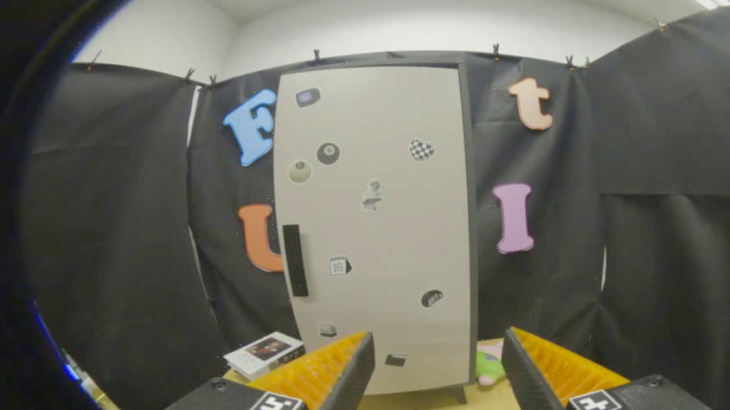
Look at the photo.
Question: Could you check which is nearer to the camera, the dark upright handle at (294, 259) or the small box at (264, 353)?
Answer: Checking the dark upright handle at (294, 259) against the small box at (264, 353), the one with less depth is the dark upright handle.

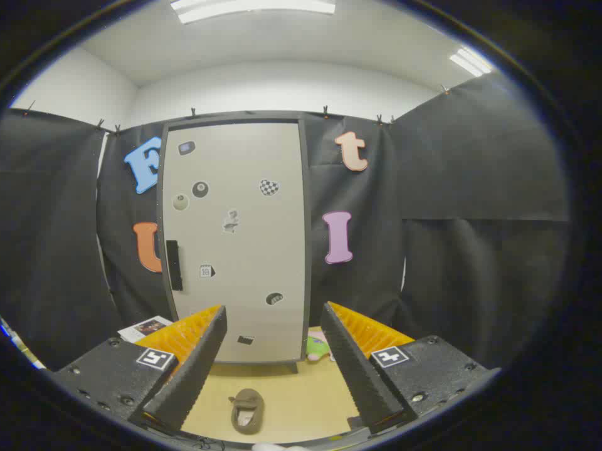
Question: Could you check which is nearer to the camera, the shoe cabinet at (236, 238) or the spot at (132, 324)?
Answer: Checking the shoe cabinet at (236, 238) against the spot at (132, 324), the one with less depth is the shoe cabinet at (236, 238).

